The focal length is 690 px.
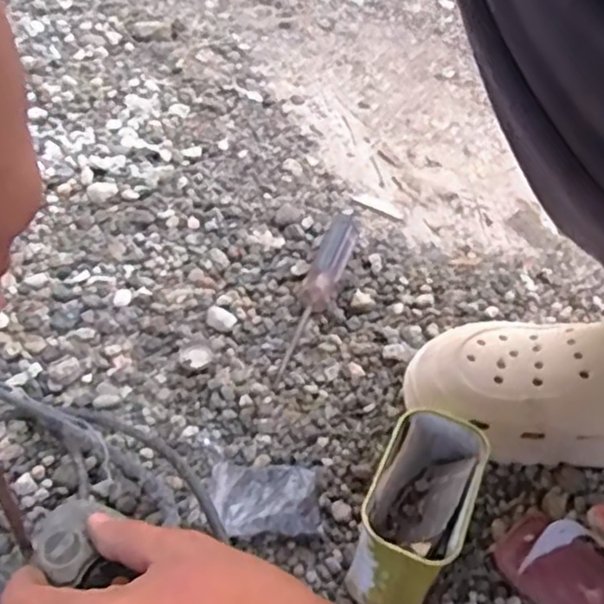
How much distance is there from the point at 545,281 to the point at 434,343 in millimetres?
191

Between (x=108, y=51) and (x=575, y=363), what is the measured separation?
0.678 m

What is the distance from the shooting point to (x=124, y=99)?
0.792m

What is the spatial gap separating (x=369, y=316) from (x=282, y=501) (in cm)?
20.4

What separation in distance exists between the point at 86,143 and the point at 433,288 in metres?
0.390

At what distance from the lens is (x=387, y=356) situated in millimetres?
560

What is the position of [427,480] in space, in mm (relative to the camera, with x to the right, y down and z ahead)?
(79, 112, 432)

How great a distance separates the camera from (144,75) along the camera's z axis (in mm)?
836

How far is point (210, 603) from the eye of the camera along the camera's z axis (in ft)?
0.822

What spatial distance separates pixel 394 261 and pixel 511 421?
0.739ft

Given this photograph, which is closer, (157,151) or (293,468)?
(293,468)

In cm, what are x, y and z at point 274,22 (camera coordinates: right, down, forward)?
(-3.9, -39.0, 98.6)

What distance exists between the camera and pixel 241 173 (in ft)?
2.381

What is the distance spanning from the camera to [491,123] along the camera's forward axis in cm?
88.2

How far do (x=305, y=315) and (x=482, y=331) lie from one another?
5.83 inches

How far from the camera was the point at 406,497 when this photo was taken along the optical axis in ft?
1.393

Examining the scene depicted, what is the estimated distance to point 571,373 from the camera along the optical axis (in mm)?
469

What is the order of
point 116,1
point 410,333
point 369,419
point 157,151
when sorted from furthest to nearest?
1. point 116,1
2. point 157,151
3. point 410,333
4. point 369,419

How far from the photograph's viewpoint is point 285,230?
663mm

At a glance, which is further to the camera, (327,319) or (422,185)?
(422,185)

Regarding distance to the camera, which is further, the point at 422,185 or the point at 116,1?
the point at 116,1

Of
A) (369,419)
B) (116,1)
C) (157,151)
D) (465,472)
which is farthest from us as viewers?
(116,1)

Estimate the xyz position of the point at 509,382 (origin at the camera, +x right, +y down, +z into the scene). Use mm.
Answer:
(140, 54, 471)
